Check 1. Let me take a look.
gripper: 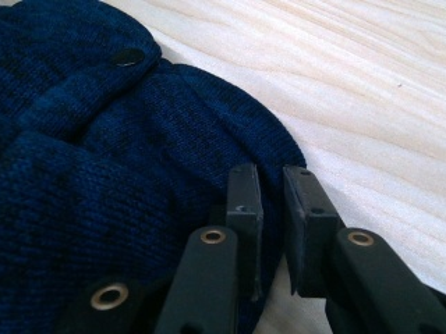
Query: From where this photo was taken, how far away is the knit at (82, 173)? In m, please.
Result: Maybe 0.074 m.
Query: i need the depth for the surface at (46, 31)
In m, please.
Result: About 0.107 m from the camera.
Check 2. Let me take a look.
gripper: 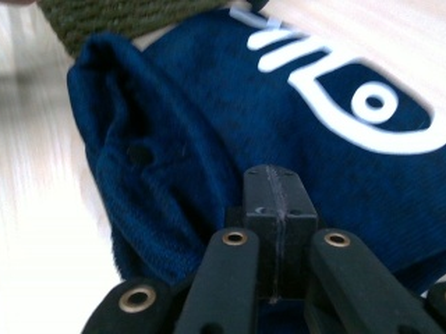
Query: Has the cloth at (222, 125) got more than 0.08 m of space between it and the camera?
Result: yes
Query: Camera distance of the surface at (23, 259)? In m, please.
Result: Maybe 0.185 m.
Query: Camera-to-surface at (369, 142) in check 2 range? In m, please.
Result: That's 0.131 m.
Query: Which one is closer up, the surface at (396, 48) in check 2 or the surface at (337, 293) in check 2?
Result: The surface at (337, 293) in check 2, by the look of it.
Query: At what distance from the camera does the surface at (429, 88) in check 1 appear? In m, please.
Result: 0.129 m from the camera.
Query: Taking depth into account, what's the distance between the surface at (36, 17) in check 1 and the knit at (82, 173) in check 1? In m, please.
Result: Around 0.077 m, point to point.
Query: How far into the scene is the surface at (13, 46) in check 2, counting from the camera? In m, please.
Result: Around 0.348 m.
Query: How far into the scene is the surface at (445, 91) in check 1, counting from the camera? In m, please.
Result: Somewhere near 0.128 m.
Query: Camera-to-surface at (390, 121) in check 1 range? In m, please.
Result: Somewhere near 0.125 m.
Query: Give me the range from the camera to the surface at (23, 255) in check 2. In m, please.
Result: It's roughly 0.186 m from the lens.
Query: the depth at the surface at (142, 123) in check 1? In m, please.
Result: I'd say 0.095 m.
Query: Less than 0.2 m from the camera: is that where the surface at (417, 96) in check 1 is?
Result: yes
